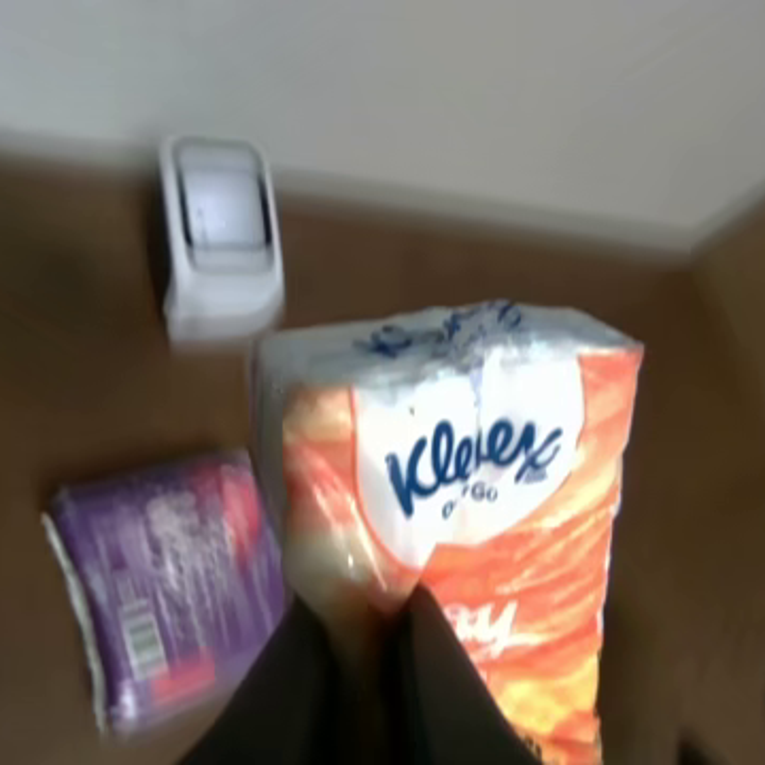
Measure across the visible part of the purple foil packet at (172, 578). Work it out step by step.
True span ~ 14.0 cm
Opposite edges: (144, 472), (205, 700)
Span in pixels = sqrt((205 - 144)**2 + (700 - 472)**2) = 236 px
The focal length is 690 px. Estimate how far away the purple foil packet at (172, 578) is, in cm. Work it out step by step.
Depth = focal length * true span / span in pixels = 690 * 14.0 / 236 = 40.9 cm
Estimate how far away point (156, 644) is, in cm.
38.7
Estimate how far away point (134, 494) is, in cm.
42.2
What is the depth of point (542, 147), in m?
0.713
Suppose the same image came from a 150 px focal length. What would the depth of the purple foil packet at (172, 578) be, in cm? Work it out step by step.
Depth = focal length * true span / span in pixels = 150 * 14.0 / 236 = 8.9 cm
